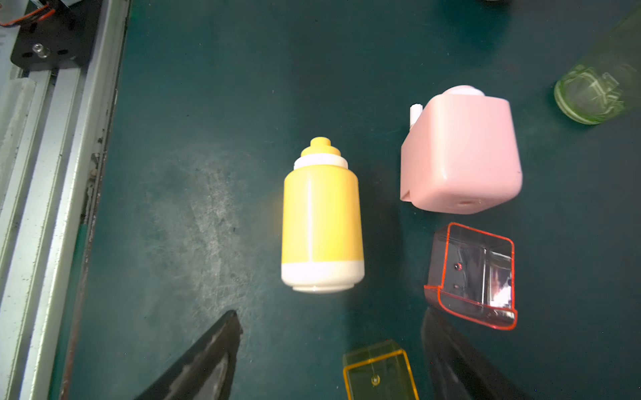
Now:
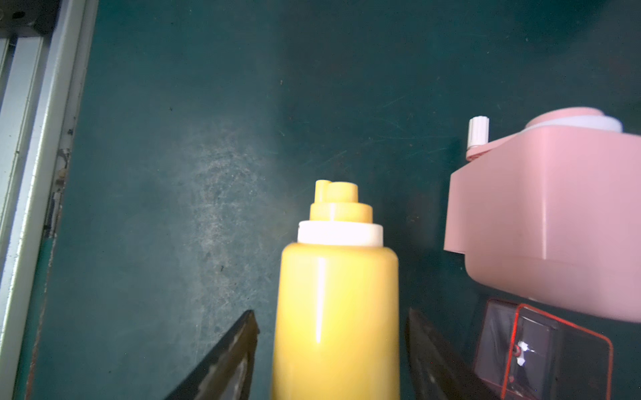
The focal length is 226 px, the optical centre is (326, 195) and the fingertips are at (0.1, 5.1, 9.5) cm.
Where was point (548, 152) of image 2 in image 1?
[440, 108]
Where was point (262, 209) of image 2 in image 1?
[264, 183]
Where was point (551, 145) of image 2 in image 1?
[441, 104]
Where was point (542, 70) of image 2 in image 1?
[461, 74]
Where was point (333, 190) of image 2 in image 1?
[315, 143]
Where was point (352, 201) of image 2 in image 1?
[326, 145]
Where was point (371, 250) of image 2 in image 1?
[339, 167]
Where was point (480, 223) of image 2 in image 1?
[415, 167]
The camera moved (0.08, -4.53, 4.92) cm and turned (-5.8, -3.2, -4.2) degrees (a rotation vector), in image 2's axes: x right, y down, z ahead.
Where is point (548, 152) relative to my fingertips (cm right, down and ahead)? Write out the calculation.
Match in image 1: (440, 108)
Lens distortion: small
Without the rotation = (440, 108) rotated by (5.8, 3.2, 4.2) degrees = (469, 87)
Shift in x = 469 - 548 = -79 px
Pixels from centre = 469 - 326 = 143 px
Depth = (focal length * move right - pixels from centre * move ahead) / shift = (226 * 0.08 - 143 * 4.92) / (-79) = (18.08 - 703.56) / (-79) = -685.48 / (-79) = 8.7 cm
Right of the camera ≈ 8.5 cm
Down from the camera ≈ -1.5 cm
From the fingertips = (right, down, depth) - fingertips = (8.5, -1.5, 8.7) - (0.1, 5.1, 9.5) = (8.4, -6.6, -0.8) cm
Would the fingertips close on that exact spot? no
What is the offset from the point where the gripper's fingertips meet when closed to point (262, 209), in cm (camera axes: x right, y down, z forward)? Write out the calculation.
Match in image 1: (264, 183)
Lens distortion: small
Without the rotation = (264, 183) rotated by (5.8, 3.2, 4.2) degrees = (279, 156)
Shift in y = 156 - 209 = -53 px
Pixels from centre = 156 - 195 = -39 px
Depth = (focal length * move down - pixels from centre * move ahead) / shift = (226 * (-4.53) - (-39) * 4.92) / (-53) = (-1023.78 - (-191.88)) / (-53) = -831.9 / (-53) = 15.7 cm
Right of the camera = (x - centre x) * depth / focal length = (262 - 326) * 15.7 / 226 = -4.4 cm
Down from the camera = (y - centre y) * depth / focal length = (209 - 195) * 15.7 / 226 = 1.0 cm
From the fingertips = (right, down, depth) - fingertips = (-4.4, 1.0, 15.7) - (0.1, 5.1, 9.5) = (-4.5, -4.1, 6.2) cm
Would the fingertips close on that exact spot? no
